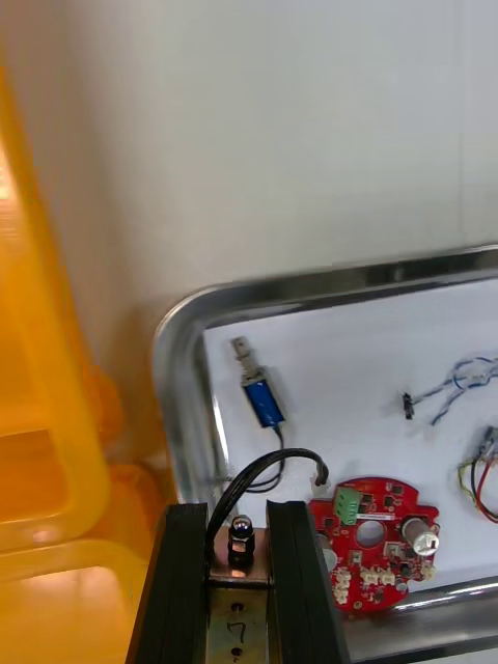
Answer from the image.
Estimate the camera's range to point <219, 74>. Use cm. That's 18.7 centimetres.
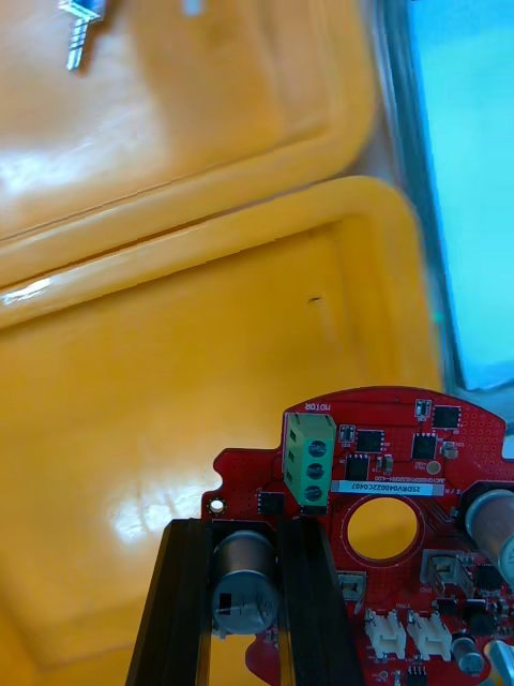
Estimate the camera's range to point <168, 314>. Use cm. That's 24.0 centimetres.
